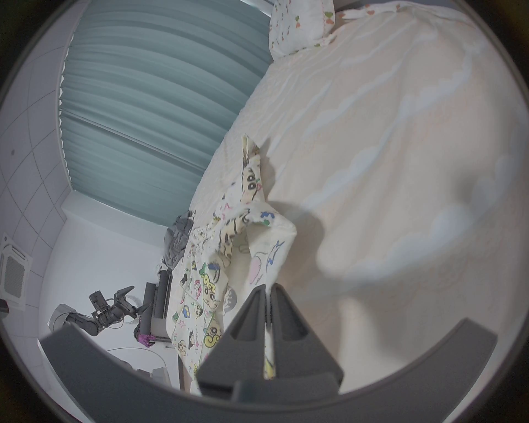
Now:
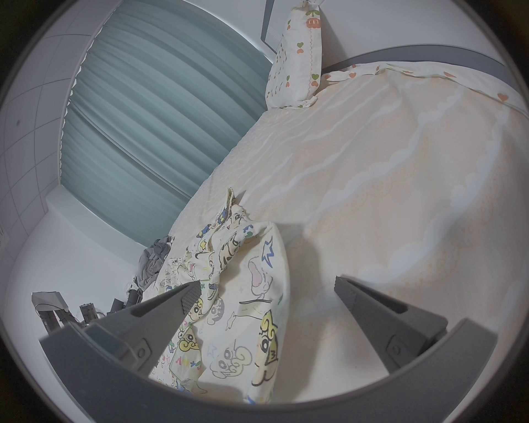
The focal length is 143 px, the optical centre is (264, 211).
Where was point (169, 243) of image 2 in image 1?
[190, 217]
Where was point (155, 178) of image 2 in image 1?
[166, 158]
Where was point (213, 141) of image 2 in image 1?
[219, 107]
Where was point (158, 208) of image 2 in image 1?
[175, 187]
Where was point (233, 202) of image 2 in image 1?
[260, 151]
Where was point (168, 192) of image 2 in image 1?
[182, 168]
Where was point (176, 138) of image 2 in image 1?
[180, 112]
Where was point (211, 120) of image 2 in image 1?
[213, 86]
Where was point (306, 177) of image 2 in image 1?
[363, 95]
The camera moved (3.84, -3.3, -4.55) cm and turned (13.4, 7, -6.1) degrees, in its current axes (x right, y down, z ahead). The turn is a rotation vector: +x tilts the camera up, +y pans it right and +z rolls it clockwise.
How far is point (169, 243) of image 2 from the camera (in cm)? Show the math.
Same point in image 1: (190, 217)
Lens distortion: too large to triangulate
Depth by eye ≈ 82.5 cm
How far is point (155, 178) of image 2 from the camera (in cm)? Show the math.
Same point in image 1: (166, 158)
Lens distortion: too large to triangulate
Depth by eye ≈ 145.6 cm
